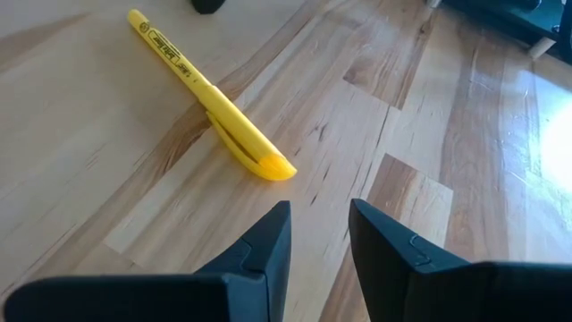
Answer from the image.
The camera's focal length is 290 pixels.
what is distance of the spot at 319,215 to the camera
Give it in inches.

5.3 inches.

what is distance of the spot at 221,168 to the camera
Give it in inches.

5.4 inches.

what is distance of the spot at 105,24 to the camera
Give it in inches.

6.6 inches.

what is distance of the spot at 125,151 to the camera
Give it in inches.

5.1 inches.

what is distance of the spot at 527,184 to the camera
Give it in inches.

7.0 inches.

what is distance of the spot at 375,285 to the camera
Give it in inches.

3.1 inches.

